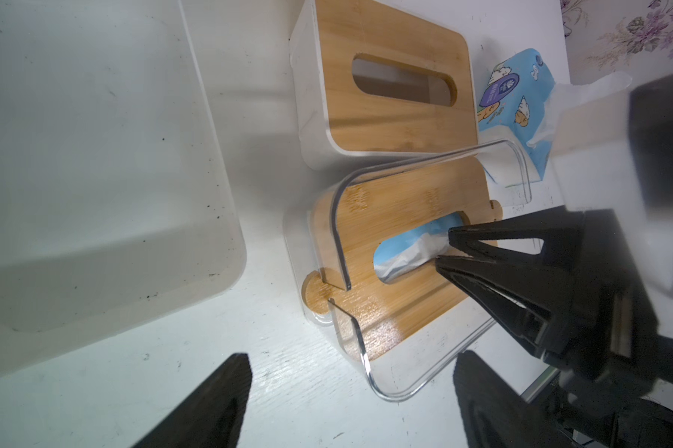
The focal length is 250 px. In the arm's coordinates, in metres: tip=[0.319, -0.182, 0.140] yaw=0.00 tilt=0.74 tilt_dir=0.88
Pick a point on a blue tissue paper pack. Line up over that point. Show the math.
Blue tissue paper pack: pixel (514, 97)
Where the gripper would land: (275, 297)
Gap right in the image ~ 0.260 m
Gap up in the image ~ 0.203 m
Image right, in the arm's axes = (cos(yaw), sin(yaw)) = (cos(0.00), sin(0.00)) = (1.000, 0.000)
Image up, in the arm's axes = (-sin(yaw), cos(yaw)) = (0.000, 1.000)
Move = gap right * image right + gap up * image up = 0.260 * (1.000, 0.000) + 0.203 * (0.000, 1.000) = (0.260, 0.203) m
New position = tip + move = (0.319, -0.182) + (0.260, 0.203) = (0.579, 0.021) m
Distance to move = sqrt(0.260**2 + 0.203**2) = 0.330 m
Already lined up (within 0.02 m)? 0.330 >= 0.02, so no
